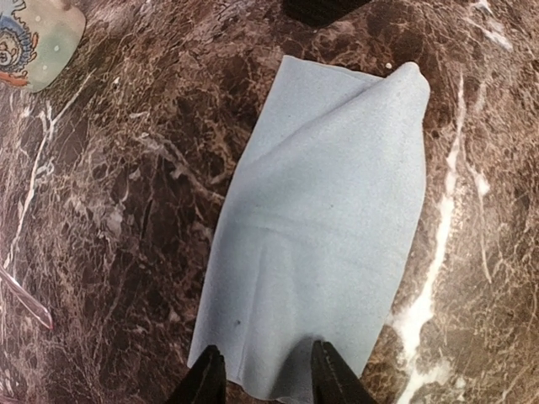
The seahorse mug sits 21.3 centimeters from the gripper's fingertips.
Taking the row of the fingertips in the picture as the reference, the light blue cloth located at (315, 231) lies above it.
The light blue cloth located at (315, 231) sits 4.7 centimeters from the gripper's fingertips.
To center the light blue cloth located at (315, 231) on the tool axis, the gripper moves 1.6 centimeters right and 3.8 centimeters up.
